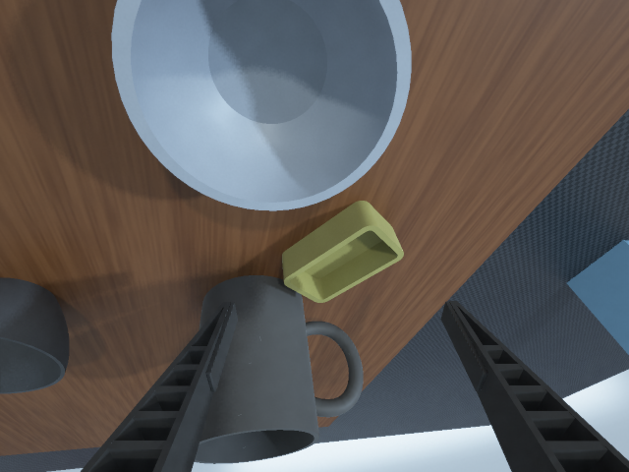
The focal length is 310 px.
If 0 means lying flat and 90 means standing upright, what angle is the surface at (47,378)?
82 degrees
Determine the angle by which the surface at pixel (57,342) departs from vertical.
13 degrees
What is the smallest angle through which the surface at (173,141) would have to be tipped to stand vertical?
6 degrees
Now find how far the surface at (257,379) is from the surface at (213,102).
137 mm
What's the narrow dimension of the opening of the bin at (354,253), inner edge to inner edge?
33 mm
